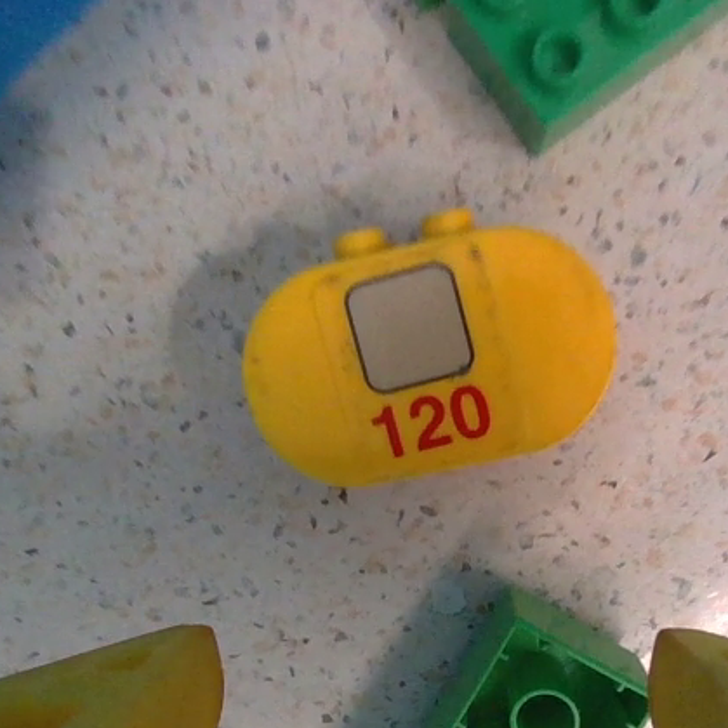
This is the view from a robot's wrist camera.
The green lego at (539, 716) would fall on which page of a book spread, left or right, if the image is printed as-is?
Right.
If the left and right halves of the photo were swapped, would the green lego at (539, 716) end up in the right half?
No.
